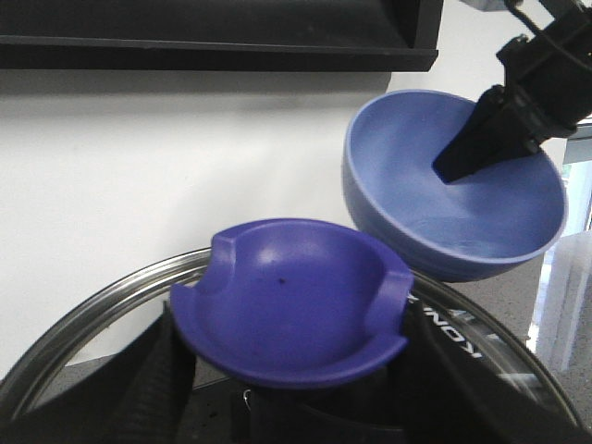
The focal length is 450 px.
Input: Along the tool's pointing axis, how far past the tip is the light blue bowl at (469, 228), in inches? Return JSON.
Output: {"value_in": 8.1}
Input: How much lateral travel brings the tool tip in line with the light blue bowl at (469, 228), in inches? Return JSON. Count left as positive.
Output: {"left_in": -5.1}
